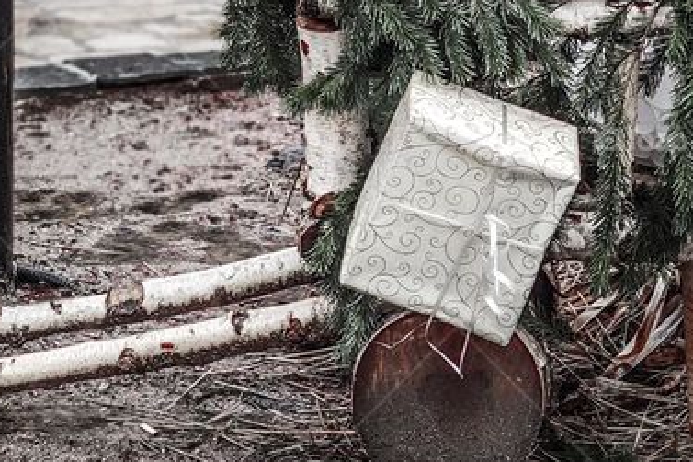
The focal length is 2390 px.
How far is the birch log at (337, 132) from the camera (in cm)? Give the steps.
Edge pixels: (328, 23), (336, 196)
Physical size ≈ 25.1 cm
Size in pixels = √((336 - 328)² + (196 - 23)²) = 173 px
Distance from the camera = focal length × physical size / size in pixels = 2390 × 25.1 / 173 = 346.8 cm
